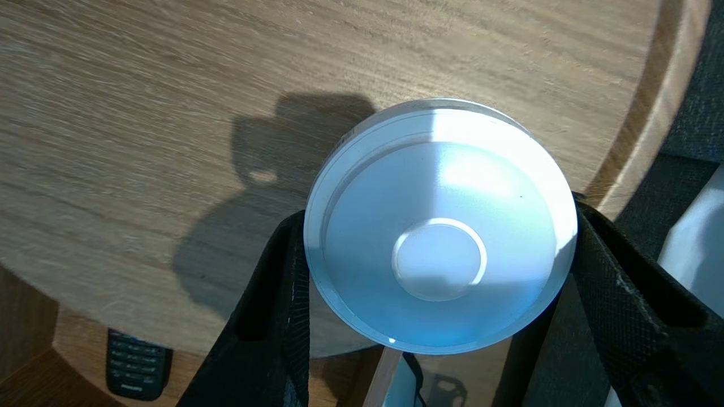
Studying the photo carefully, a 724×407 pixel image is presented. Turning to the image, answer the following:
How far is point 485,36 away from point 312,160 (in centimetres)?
11.4

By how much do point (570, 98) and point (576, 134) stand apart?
20 millimetres

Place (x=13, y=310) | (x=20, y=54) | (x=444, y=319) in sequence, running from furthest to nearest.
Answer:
1. (x=13, y=310)
2. (x=20, y=54)
3. (x=444, y=319)

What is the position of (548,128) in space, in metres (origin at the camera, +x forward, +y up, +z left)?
(0.200, 0.042, -0.101)

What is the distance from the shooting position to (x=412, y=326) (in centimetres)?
9.5

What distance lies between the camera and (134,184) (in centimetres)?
19.5

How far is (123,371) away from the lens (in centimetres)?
30.3

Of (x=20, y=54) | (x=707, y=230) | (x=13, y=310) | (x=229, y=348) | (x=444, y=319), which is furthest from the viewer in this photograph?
(x=707, y=230)

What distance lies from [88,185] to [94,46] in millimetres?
71

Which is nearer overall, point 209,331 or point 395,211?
point 395,211

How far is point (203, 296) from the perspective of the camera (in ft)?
0.67

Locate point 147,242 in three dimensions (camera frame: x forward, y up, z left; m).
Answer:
(0.200, -0.020, 0.120)

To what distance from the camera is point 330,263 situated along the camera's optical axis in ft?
0.30

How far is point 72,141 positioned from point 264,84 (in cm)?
10.6

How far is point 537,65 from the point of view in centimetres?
19.5

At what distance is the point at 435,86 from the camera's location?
19.5 centimetres

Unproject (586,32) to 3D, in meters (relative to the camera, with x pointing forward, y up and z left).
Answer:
(0.189, 0.091, -0.116)

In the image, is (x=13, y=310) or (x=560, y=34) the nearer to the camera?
(x=560, y=34)

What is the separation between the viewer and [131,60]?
0.19 metres

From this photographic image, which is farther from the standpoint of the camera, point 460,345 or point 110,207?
point 110,207

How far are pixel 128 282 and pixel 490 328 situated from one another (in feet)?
0.65

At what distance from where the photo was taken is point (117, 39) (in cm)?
18.4

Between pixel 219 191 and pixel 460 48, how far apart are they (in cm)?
15.0
